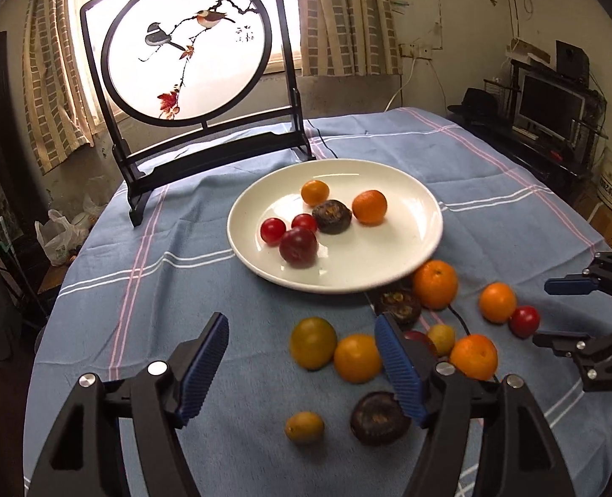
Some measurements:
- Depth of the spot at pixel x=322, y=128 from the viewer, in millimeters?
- Around 605 millimeters.
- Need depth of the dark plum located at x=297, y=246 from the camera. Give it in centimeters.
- Maybe 25.2 centimeters.
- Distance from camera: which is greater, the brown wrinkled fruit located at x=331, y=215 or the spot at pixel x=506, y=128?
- It's the spot at pixel x=506, y=128.
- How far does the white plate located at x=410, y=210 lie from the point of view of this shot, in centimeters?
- Its depth is about 31.7 centimeters.
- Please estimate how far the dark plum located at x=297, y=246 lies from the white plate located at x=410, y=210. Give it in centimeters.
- Best guess: 16.6 centimeters.
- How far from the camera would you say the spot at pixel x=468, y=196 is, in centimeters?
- Looks like 35.1 centimeters.
